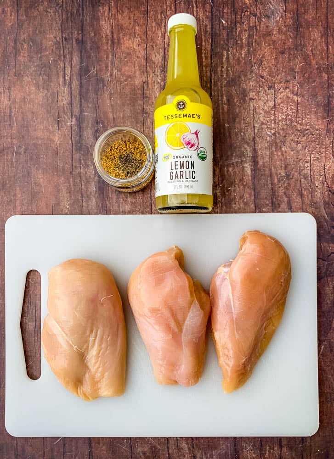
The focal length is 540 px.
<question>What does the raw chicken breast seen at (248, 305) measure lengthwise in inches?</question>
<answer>7 inches</answer>
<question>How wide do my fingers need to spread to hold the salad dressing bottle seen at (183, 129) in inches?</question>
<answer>2 inches</answer>
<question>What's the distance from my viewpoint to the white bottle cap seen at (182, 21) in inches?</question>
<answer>22 inches</answer>
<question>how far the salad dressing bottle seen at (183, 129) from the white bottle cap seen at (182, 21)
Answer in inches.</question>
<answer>4 inches</answer>
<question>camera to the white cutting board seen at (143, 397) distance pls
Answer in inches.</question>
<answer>24 inches</answer>
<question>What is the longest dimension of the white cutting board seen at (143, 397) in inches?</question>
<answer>14 inches</answer>
